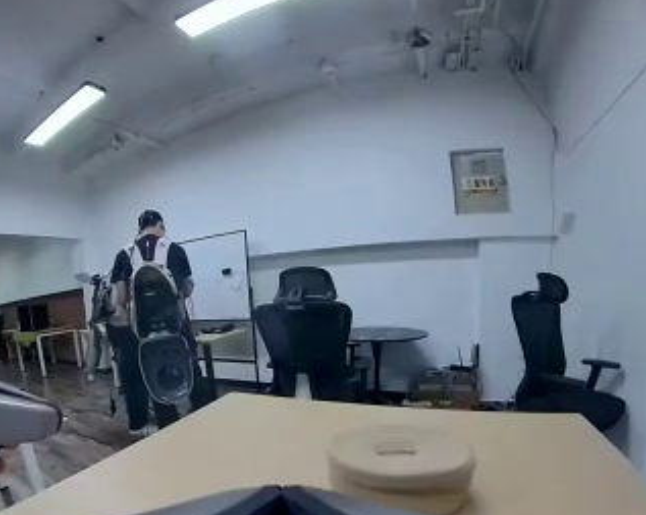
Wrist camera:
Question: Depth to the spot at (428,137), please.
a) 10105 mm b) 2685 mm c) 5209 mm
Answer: b

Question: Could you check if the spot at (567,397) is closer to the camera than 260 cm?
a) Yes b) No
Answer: a

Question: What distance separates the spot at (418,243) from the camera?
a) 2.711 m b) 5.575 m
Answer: a

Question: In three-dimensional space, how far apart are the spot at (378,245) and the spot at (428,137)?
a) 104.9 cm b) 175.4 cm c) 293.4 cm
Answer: a

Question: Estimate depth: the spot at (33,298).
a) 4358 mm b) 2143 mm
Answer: a

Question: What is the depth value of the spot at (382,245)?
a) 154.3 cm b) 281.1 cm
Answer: b

